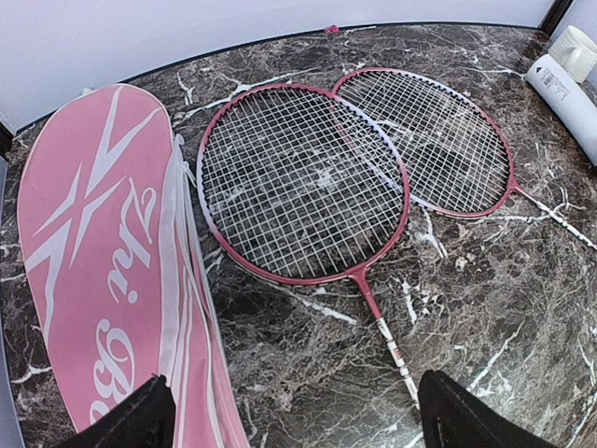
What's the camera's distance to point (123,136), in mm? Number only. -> 321
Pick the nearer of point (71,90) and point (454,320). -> point (454,320)
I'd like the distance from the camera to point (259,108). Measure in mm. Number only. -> 351
